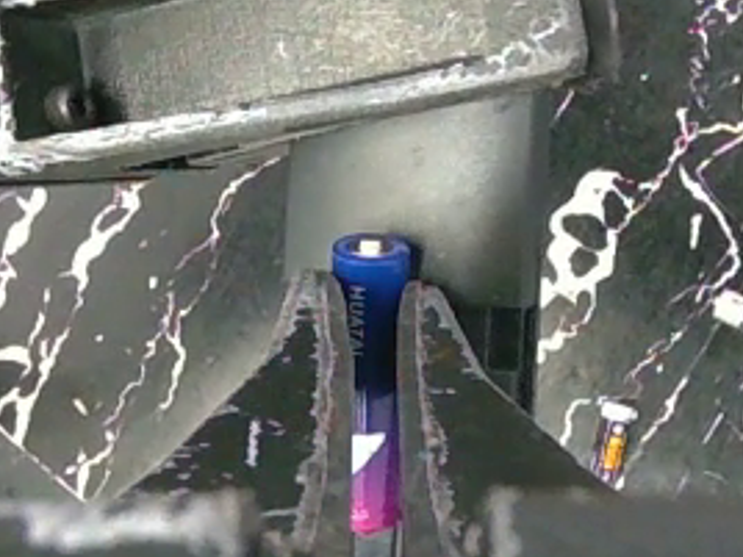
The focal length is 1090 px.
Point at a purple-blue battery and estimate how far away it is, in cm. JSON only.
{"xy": [372, 264], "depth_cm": 13.7}
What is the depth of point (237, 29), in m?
0.154
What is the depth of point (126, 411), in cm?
40.1
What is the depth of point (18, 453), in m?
0.414
